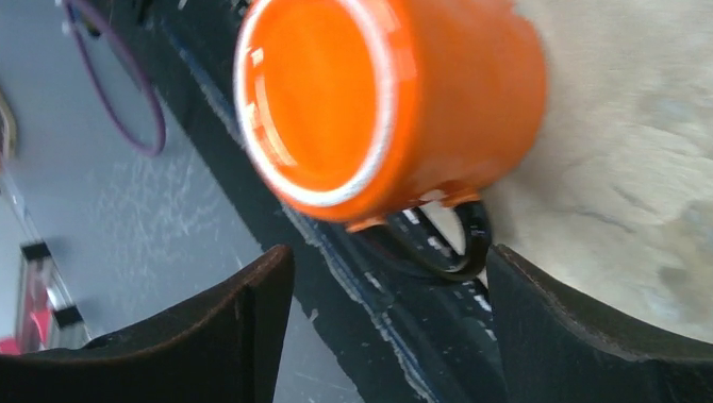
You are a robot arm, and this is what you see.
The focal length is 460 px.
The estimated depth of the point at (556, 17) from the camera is 0.166 meters.
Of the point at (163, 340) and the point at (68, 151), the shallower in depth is the point at (163, 340).
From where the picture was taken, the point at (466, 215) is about 0.191 meters away.
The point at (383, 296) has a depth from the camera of 0.249 meters.
